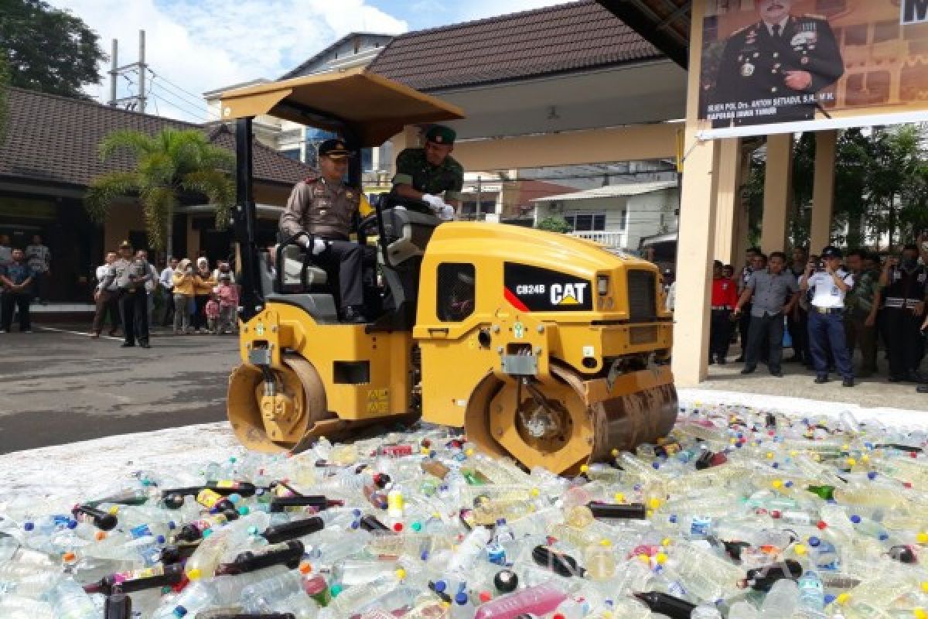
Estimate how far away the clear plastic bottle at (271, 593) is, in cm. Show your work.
Endpoints: (243, 589), (301, 589)
Actual span ≈ 23.2 cm
Apparent span = 301 - 243 = 58 px
Focal length ≈ 780 px
Depth = focal length × actual span / apparent span = 780 × 23.2 / 58 = 312.0 cm
